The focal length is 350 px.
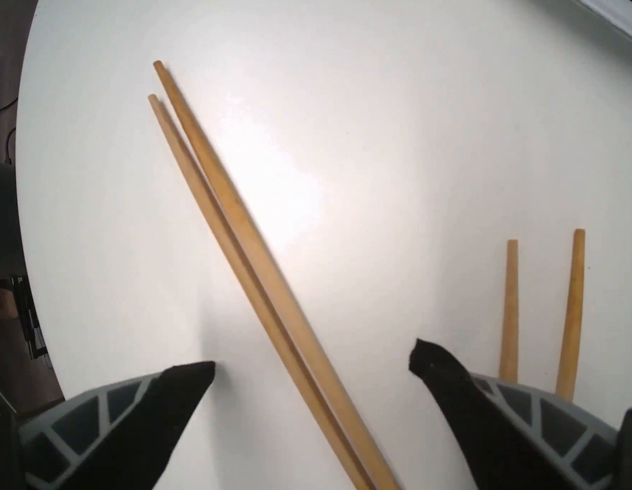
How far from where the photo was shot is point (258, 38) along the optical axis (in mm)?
123

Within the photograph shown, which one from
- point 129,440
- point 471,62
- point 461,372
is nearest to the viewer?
point 129,440

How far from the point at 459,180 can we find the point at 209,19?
0.354 ft

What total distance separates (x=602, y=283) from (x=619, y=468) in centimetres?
8.4

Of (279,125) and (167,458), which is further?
(279,125)

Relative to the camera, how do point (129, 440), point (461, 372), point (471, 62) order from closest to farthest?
point (129, 440) < point (461, 372) < point (471, 62)

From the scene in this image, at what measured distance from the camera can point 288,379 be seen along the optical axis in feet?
0.393

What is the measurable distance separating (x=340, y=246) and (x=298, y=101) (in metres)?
0.052

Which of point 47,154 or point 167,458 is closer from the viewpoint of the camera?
point 167,458

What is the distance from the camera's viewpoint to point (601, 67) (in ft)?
0.365

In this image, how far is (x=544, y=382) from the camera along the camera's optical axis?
111mm

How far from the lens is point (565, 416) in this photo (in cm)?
6.6

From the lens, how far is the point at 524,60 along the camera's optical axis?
114 mm

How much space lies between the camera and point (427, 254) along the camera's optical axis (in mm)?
116

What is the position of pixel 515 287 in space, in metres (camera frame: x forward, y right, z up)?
(0.113, 0.068, -0.014)

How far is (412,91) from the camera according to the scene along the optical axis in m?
0.118

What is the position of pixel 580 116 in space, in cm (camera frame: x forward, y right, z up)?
(11.2, 9.4, 4.7)

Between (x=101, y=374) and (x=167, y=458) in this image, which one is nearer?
(x=167, y=458)

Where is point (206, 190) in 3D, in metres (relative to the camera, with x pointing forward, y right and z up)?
(0.123, -0.039, 0.020)

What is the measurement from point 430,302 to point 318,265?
4.0 cm

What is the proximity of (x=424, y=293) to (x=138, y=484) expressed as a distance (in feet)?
0.328

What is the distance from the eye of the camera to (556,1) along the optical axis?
0.371 feet

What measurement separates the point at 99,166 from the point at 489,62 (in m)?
0.147
